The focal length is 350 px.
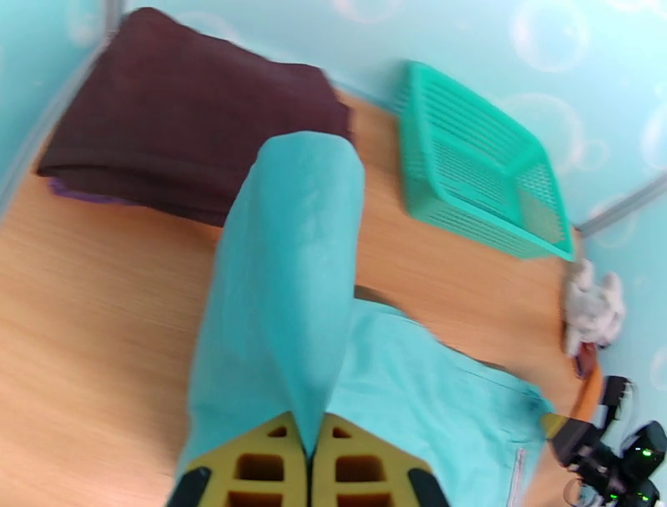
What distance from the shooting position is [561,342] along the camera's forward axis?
0.535 metres

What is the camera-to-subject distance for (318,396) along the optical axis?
0.232 ft

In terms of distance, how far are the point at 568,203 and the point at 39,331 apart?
104.6 centimetres

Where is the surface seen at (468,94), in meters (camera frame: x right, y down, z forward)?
(0.261, -0.270, 0.498)

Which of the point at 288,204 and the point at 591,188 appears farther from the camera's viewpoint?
the point at 591,188

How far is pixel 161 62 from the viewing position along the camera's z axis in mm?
341

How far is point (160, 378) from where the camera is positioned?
0.290m

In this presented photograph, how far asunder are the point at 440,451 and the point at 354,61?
1.915 ft

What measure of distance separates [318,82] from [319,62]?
0.170 m

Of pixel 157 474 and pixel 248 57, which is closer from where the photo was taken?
pixel 157 474

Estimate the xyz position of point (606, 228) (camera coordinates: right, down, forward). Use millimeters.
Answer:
(798, -72, 677)

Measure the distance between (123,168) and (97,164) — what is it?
0.095 feet

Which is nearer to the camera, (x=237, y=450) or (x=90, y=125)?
(x=237, y=450)

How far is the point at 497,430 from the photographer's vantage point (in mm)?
395

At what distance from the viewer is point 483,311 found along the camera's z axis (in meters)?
0.469

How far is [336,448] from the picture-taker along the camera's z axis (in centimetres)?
6.3

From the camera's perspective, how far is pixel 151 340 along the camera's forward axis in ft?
0.980

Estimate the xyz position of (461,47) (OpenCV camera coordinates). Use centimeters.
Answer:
(23.5, -32.7, 43.8)

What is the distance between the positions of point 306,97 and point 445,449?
45.5 cm

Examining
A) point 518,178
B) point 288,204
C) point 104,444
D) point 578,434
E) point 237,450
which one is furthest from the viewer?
point 518,178

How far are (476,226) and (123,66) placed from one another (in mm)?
499

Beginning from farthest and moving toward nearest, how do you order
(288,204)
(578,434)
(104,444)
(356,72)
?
(356,72)
(578,434)
(104,444)
(288,204)

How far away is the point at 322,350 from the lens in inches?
2.97
